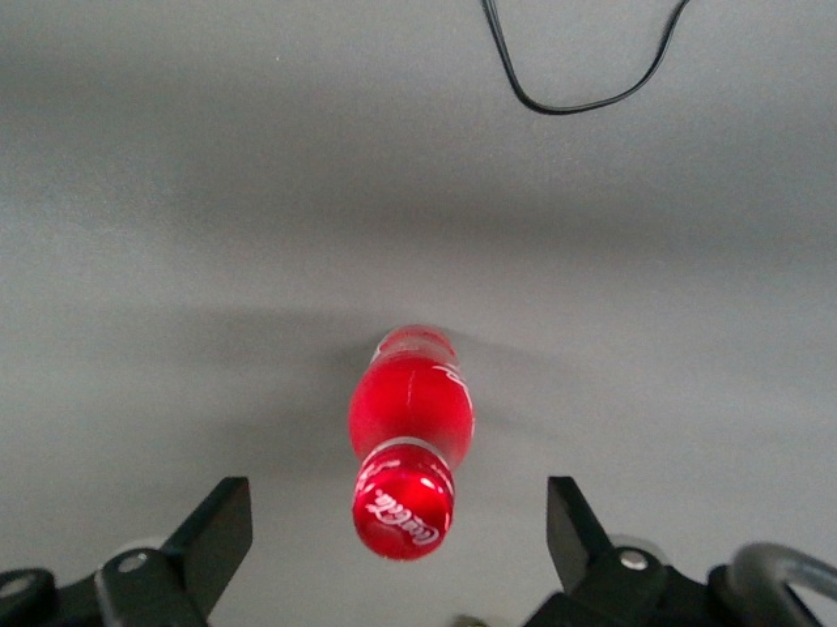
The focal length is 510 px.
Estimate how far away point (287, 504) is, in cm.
31.5
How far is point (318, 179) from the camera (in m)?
0.294
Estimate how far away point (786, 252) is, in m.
0.303
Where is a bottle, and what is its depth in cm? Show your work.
Location: (411, 410)
Edges: (352, 442), (470, 442)
Size in the image = 470 - 352 = 118 px
True size ≈ 4.3 cm
Depth = focal length * true size / size in the image = 510 * 4.3 / 118 = 18.6 cm
